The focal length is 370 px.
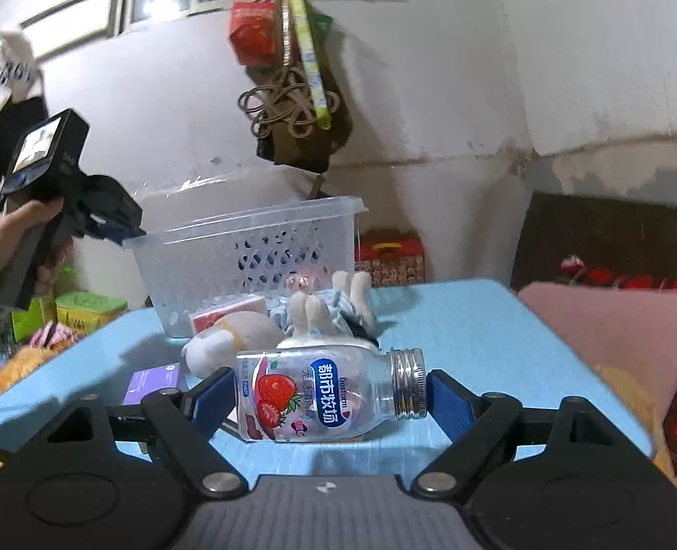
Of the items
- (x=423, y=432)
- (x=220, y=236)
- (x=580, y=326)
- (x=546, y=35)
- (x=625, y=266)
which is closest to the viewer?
(x=423, y=432)

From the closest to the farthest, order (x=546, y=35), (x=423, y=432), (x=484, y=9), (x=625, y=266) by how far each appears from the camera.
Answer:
(x=423, y=432) < (x=625, y=266) < (x=546, y=35) < (x=484, y=9)

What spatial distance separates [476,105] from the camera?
123.9cm

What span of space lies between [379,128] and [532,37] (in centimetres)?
77.4

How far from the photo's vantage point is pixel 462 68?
3.950 ft

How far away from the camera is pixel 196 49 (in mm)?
1081

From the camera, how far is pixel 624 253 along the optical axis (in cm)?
78.0

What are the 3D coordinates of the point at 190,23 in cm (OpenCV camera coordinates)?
(-54.9, -95.0, 105.3)

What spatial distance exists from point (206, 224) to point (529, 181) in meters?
1.373

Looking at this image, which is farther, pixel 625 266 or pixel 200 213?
pixel 200 213

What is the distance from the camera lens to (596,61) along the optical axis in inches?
31.52

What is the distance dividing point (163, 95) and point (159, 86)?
45mm

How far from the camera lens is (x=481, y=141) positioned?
4.161ft

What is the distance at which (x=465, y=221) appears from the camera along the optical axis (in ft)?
4.341

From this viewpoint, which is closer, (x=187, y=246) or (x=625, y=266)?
(x=187, y=246)

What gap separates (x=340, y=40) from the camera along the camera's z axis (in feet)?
3.741

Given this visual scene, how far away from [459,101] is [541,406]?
1.316 metres

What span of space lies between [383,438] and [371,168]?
1153 millimetres

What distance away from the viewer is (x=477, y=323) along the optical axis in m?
0.347

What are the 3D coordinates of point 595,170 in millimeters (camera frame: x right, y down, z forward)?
(843, -351, 954)

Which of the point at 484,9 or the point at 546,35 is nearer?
the point at 546,35

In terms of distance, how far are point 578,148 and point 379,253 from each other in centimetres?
82.0

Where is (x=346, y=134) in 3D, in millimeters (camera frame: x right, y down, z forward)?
(23, -405, 1006)
